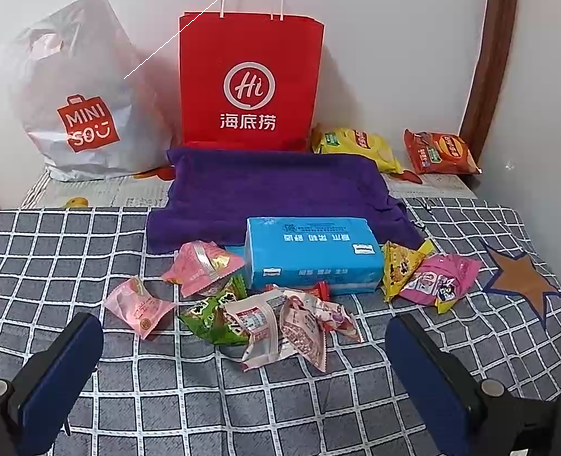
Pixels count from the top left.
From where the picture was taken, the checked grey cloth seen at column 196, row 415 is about 25.9 cm away.
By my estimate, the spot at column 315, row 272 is 36.5 cm from the camera.
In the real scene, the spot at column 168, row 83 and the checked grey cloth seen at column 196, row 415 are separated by 57.3 cm, point to point.
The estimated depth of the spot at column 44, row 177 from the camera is 52.0 cm.
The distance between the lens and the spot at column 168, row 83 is 58.7 cm.
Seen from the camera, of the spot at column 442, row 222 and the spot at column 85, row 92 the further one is the spot at column 442, row 222.
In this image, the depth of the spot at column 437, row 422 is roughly 7.0 cm.
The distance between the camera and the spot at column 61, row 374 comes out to 6.9 cm.
